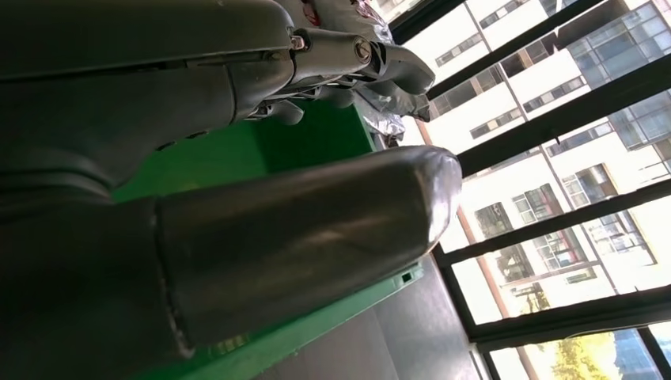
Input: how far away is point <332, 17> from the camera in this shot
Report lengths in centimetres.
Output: 48.6 cm
